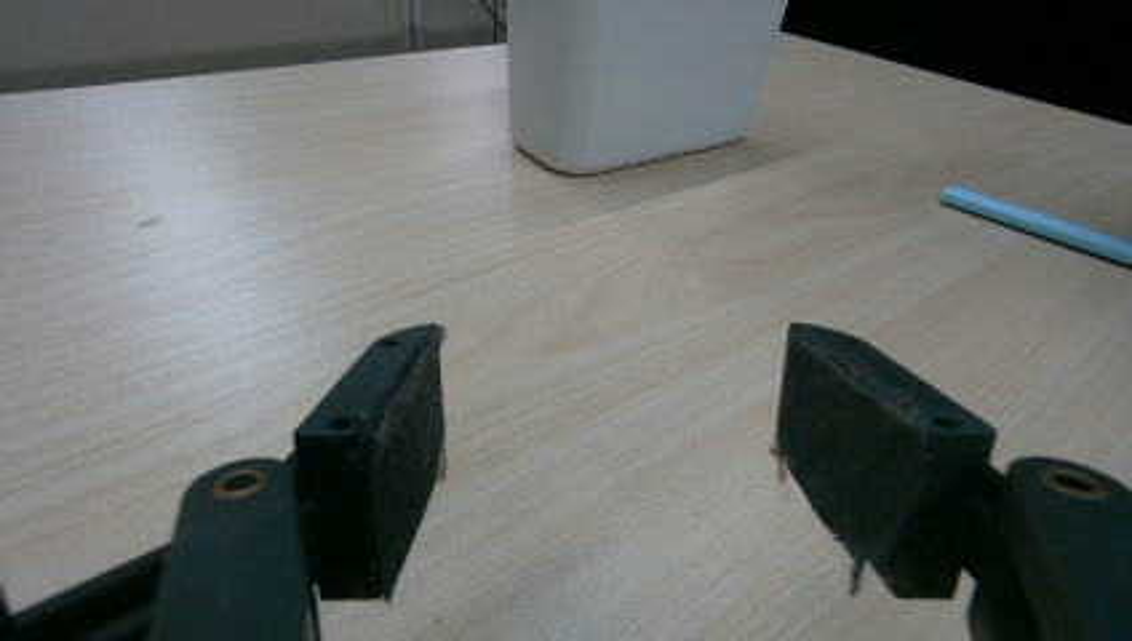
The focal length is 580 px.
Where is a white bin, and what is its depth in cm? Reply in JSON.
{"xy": [642, 73], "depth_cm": 27.2}
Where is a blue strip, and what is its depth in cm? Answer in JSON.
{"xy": [1037, 225], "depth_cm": 27.6}
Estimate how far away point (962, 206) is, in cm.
29.5
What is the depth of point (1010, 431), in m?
0.175
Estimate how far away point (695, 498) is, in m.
0.149
